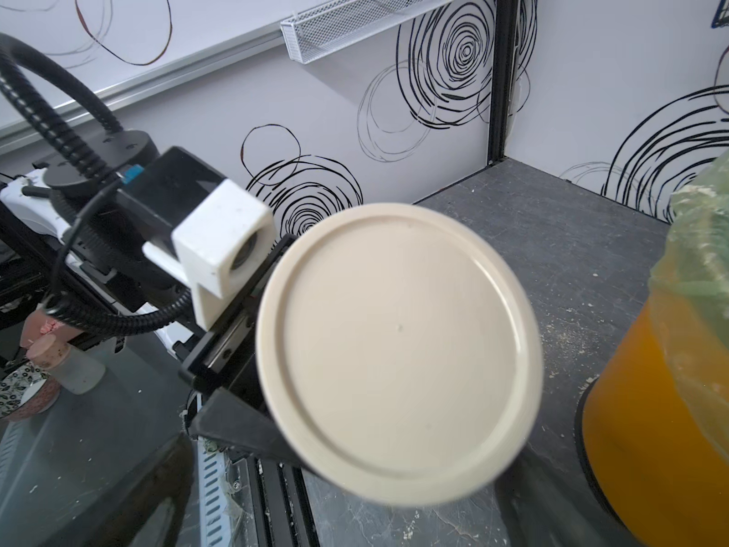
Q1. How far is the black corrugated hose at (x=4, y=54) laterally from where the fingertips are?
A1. Left by 12.1 centimeters.

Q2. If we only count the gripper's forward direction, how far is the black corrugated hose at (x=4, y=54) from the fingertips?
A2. 6.4 centimeters.

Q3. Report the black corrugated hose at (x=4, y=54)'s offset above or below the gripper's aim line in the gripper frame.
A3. Up by 10.4 centimeters.

